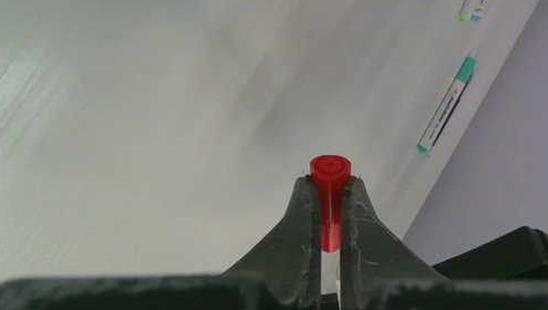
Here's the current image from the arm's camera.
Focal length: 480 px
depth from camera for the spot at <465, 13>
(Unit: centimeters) Roughly 40.4 cm.
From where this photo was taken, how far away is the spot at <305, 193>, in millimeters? Close to 129 mm.
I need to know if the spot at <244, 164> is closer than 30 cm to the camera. Yep.
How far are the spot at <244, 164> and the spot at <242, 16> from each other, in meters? ~0.080 m
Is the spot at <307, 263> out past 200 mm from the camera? Nope.
